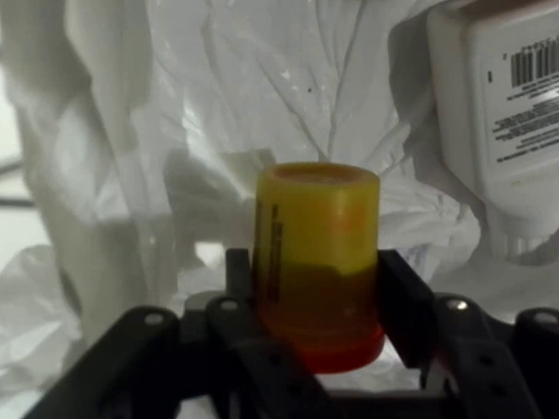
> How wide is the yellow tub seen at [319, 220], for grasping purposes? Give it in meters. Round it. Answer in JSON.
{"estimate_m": 0.04}
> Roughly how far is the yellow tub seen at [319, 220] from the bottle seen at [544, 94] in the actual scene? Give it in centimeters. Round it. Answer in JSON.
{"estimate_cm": 9}
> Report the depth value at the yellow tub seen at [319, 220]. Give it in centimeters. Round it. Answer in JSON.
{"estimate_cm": 14}
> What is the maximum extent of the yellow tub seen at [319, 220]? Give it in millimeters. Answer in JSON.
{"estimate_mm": 62}
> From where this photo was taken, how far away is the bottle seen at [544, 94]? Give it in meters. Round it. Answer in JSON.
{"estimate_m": 0.16}
